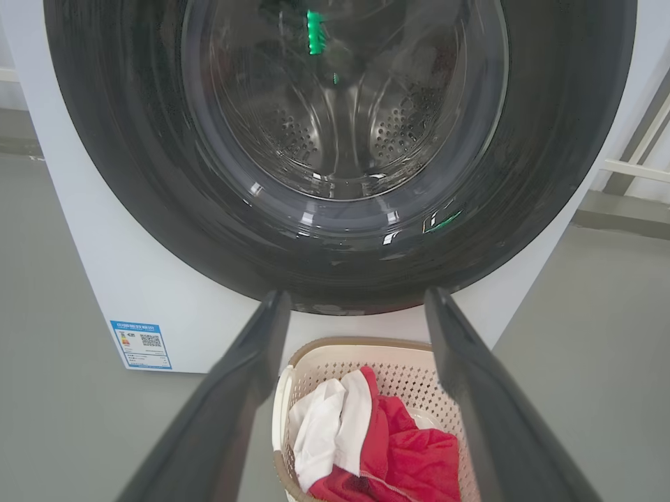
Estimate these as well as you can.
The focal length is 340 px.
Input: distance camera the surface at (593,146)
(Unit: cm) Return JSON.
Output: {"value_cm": 31.8}
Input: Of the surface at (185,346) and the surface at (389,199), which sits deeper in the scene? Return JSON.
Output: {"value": "surface at (185,346)"}
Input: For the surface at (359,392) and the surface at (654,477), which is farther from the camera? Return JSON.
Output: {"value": "surface at (654,477)"}
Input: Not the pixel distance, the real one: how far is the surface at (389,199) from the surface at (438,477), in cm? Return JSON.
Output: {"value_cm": 39.7}
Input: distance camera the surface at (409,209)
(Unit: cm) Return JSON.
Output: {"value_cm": 42.0}
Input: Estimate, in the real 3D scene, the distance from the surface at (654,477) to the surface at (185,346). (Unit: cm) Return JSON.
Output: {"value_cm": 85.3}
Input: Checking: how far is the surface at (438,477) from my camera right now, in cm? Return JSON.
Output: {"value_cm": 45.2}
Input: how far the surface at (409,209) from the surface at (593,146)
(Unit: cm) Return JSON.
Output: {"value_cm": 20.0}
